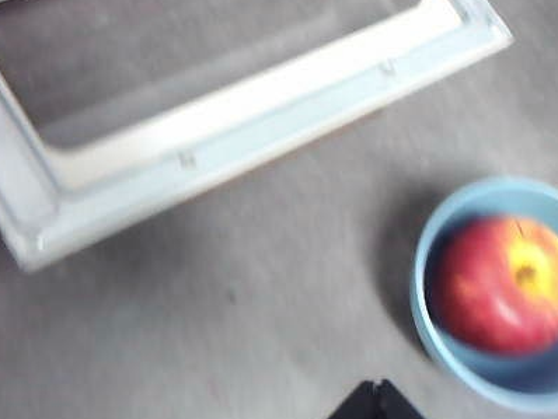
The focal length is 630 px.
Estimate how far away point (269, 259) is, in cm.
34.9
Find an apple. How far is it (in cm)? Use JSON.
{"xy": [506, 293], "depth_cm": 31.4}
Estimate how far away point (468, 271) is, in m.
0.318
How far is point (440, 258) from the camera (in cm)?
33.3
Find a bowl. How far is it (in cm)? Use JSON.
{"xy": [555, 380], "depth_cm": 32.9}
